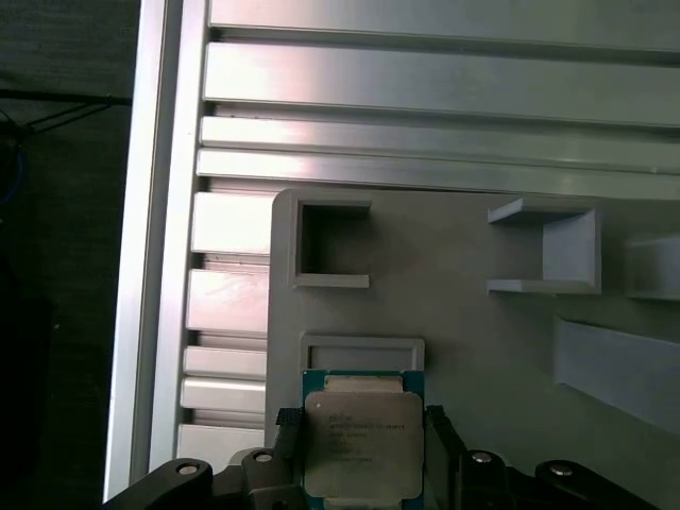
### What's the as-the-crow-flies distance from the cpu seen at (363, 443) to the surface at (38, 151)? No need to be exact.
Roughly 128cm

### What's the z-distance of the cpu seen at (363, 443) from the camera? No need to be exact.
Roughly 15cm

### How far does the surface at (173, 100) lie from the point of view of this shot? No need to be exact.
Roughly 22cm

